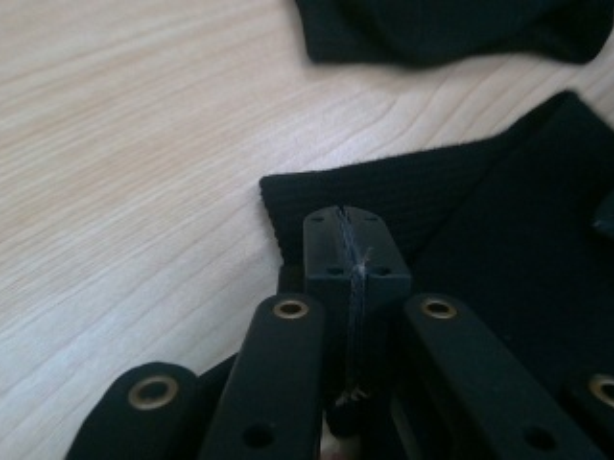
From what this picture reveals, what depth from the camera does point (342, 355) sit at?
0.080m

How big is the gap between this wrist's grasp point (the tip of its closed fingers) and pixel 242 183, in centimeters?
4.3

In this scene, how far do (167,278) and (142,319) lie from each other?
0.042 feet

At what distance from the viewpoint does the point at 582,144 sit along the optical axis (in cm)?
14.0

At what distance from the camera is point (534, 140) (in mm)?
138

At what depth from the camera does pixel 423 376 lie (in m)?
0.062

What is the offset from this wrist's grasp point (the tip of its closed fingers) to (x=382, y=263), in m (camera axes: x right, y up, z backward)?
(0.006, 0.001, 0.037)

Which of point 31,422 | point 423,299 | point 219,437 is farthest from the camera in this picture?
point 31,422

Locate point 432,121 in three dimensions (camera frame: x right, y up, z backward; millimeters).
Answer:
(46, 40, -154)

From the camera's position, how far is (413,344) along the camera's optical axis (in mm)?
66

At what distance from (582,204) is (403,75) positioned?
0.079 m

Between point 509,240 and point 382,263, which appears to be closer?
point 382,263

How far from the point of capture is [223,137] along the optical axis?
0.470ft

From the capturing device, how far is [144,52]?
158 millimetres

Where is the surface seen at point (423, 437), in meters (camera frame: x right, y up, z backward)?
(0.018, -0.033, -0.065)

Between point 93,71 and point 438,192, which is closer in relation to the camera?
point 438,192

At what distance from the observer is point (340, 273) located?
0.077 metres

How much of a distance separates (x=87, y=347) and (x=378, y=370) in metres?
0.077

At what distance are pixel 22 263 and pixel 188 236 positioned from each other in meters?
0.047

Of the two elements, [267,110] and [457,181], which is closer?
[457,181]

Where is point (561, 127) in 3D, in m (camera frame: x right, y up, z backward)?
(0.088, 0.036, -0.144)

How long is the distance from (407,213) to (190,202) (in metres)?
0.066

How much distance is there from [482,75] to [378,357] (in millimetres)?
136

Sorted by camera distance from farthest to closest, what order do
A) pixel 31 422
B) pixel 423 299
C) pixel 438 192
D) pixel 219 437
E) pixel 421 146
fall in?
pixel 421 146
pixel 438 192
pixel 31 422
pixel 423 299
pixel 219 437

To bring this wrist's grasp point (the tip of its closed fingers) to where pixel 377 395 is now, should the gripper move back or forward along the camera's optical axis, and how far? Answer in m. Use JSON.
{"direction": "back", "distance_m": 0.030}

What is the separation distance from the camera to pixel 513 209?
0.122 meters

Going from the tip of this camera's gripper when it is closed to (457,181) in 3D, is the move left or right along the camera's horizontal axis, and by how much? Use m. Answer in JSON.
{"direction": "right", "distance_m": 0.038}
